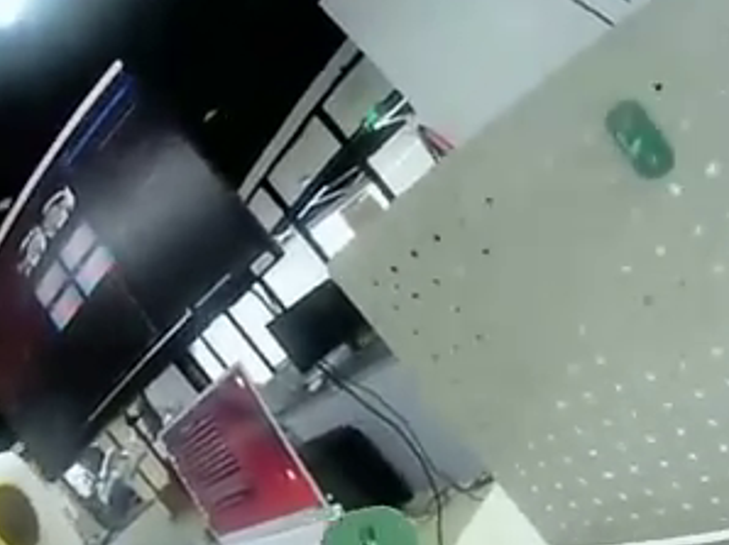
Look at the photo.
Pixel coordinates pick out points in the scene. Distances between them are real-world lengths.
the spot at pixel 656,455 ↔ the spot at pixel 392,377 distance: 7 ft.
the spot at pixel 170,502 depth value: 13 ft.
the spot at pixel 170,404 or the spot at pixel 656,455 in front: The spot at pixel 656,455.
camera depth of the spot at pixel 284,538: 2 ft.
